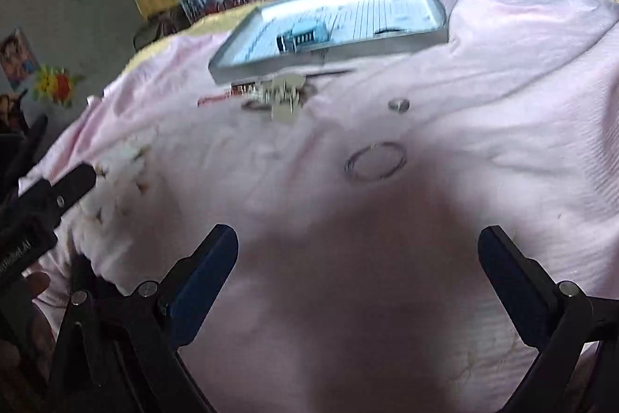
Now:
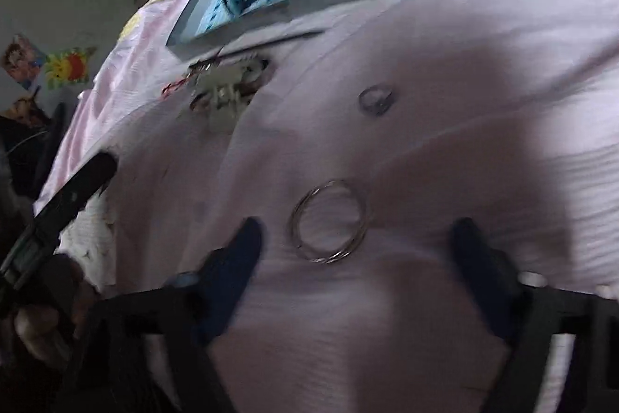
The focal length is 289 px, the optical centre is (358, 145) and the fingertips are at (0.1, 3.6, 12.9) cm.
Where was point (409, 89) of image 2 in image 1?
[420, 100]
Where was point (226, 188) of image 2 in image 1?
[296, 147]
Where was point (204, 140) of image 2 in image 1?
[264, 125]
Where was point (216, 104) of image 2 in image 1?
[280, 99]
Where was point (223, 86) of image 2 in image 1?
[287, 88]
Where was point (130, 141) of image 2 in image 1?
[173, 128]
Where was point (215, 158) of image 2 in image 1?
[280, 134]
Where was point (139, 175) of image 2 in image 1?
[192, 148]
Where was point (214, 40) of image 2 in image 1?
[253, 70]
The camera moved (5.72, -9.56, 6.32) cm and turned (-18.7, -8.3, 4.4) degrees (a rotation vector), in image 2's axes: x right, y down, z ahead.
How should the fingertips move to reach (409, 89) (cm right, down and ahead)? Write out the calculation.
Same point in image 1: (420, 100)
Lens distortion: small
Without the rotation = (420, 100) rotated by (18.7, 8.3, -4.4) degrees = (468, -18)
Shift in y = -18 - 89 = -107 px
Pixels from centre = -18 - 145 = -163 px
Depth = (focal length × move down - pixels from centre × move ahead) / shift = (289 × (-9.56) - (-163) × 6.32) / (-107) = (-2762.84 - (-1030.16)) / (-107) = -1732.68 / (-107) = 16.2 cm
Right of the camera = (x - centre x) × depth / focal length = (409 - 358) × 16.2 / 289 = 2.9 cm
Down from the camera = (y - centre y) × depth / focal length = (89 - 145) × 16.2 / 289 = -3.1 cm
Offset = (right, down, depth) - fingertips = (2.9, -3.1, 16.2) - (0.1, 3.6, 12.9) = (2.8, -6.7, 3.3) cm
Would the fingertips close on that exact spot? no
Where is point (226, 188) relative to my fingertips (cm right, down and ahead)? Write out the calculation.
Same point in image 1: (296, 147)
Lens distortion: small
Without the rotation = (296, 147) rotated by (18.7, 8.3, -4.4) degrees = (334, 54)
Shift in y = 54 - 188 = -134 px
Pixels from centre = 54 - 145 = -91 px
Depth = (focal length × move down - pixels from centre × move ahead) / shift = (289 × (-9.56) - (-91) × 6.32) / (-134) = (-2762.84 - (-575.12)) / (-134) = -2187.72 / (-134) = 16.3 cm
Right of the camera ≈ -8.1 cm
Down from the camera ≈ 2.6 cm
Offset = (right, down, depth) - fingertips = (-8.1, 2.6, 16.3) - (0.1, 3.6, 12.9) = (-8.2, -1.0, 3.4) cm
Would the fingertips close on that exact spot? no
